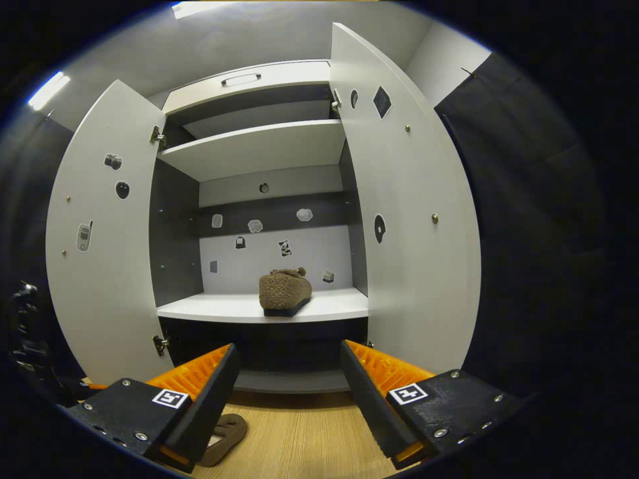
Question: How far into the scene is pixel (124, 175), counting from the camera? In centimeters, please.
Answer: It's roughly 27.5 cm from the lens.

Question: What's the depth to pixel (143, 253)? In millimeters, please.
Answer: 345 mm, roughly.

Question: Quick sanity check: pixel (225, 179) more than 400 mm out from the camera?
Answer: yes

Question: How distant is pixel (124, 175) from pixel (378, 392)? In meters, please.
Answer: 0.523 m

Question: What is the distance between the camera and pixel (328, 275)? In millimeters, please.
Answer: The camera is 650 mm from pixel (328, 275).

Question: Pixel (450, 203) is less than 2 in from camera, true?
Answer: no

